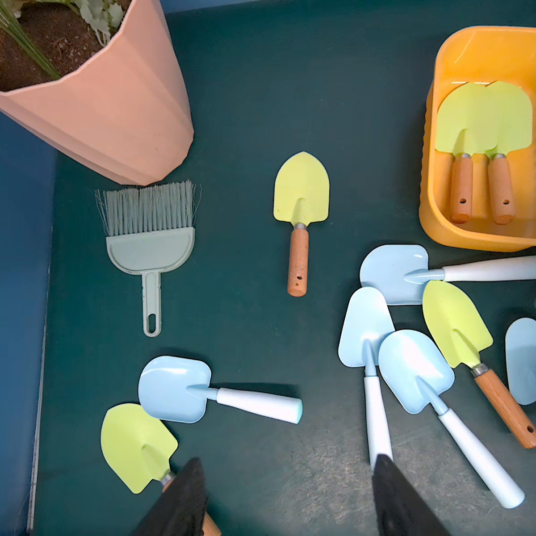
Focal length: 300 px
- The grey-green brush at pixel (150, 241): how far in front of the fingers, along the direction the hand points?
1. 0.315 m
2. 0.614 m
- 1
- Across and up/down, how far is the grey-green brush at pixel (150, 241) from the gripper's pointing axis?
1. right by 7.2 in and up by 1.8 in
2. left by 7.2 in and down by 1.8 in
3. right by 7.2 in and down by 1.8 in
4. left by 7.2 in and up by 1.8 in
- 2
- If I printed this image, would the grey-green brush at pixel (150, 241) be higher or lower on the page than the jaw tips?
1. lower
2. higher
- 2
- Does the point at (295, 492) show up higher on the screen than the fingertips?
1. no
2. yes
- 1
